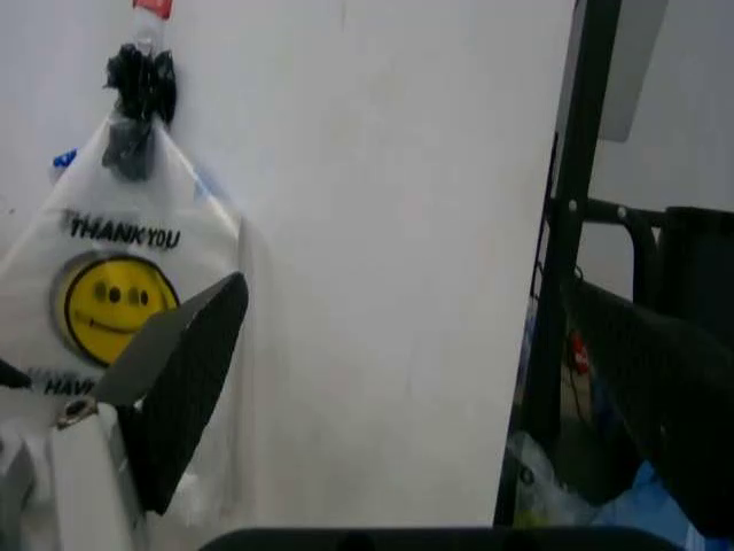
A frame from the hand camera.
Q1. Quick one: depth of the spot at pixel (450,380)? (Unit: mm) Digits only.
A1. 448

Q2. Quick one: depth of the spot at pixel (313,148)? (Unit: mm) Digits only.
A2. 451

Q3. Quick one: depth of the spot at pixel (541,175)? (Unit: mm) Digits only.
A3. 406

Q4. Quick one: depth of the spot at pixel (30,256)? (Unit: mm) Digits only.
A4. 472

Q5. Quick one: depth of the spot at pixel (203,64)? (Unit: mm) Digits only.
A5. 470

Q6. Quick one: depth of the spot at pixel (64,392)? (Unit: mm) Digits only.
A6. 483

